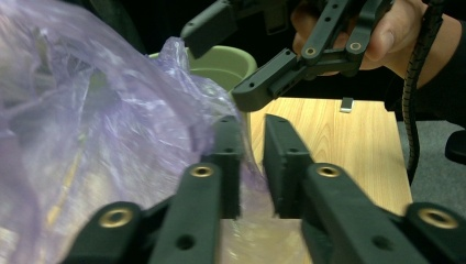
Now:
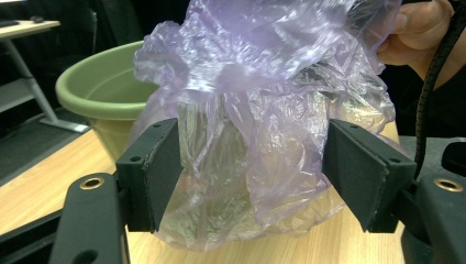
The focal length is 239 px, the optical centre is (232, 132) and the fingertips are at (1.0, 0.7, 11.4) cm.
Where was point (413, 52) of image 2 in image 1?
[388, 55]
